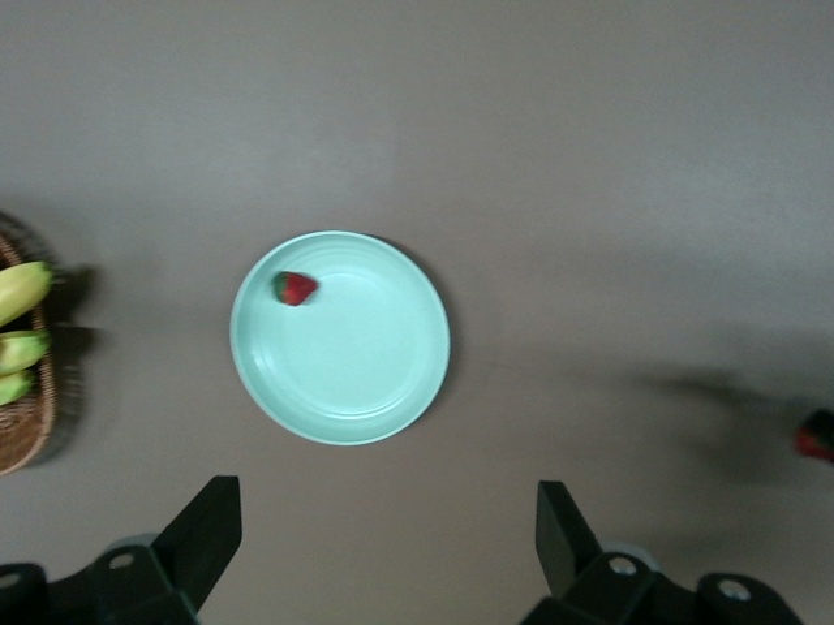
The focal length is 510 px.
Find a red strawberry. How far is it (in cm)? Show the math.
Pixel: (293, 287)
Endpoints: (274, 282), (309, 294)
Size in pixels = √((309 − 274)² + (294 − 282)²) = 37 px
True size ≈ 3.1 cm
Depth = focal length × true size ÷ size in pixels = 510 × 3.1 ÷ 37 = 42.7 cm
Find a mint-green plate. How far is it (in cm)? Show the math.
Pixel: (345, 367)
Endpoints: (231, 337), (448, 337)
Size in pixels = 448 − 231 = 217 px
True size ≈ 19.8 cm
Depth = focal length × true size ÷ size in pixels = 510 × 19.8 ÷ 217 = 46.5 cm
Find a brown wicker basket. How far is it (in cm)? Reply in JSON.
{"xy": [28, 419], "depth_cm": 51.9}
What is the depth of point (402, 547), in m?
0.521
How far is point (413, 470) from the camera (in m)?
0.500
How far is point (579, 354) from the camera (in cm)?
46.0
